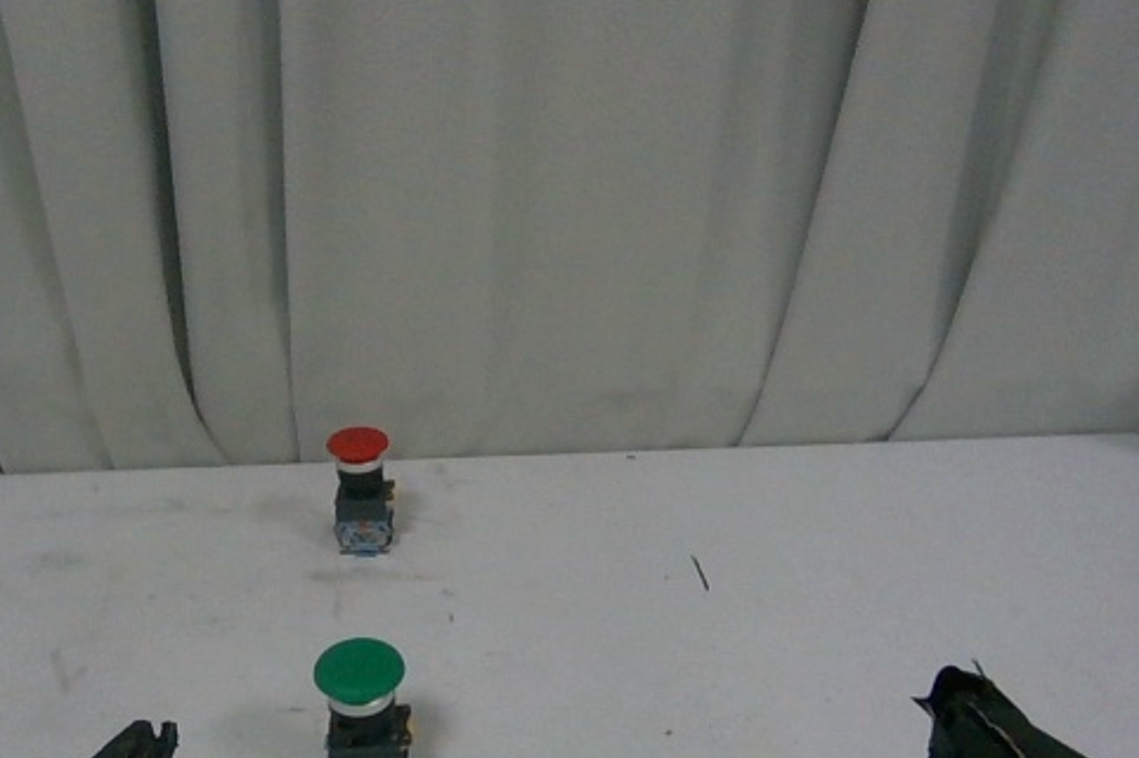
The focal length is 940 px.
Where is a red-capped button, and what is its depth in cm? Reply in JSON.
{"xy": [353, 445], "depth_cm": 58.1}
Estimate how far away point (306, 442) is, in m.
0.71
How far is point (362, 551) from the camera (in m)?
0.61
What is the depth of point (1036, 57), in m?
0.55
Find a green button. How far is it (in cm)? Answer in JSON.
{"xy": [358, 669], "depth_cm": 39.8}
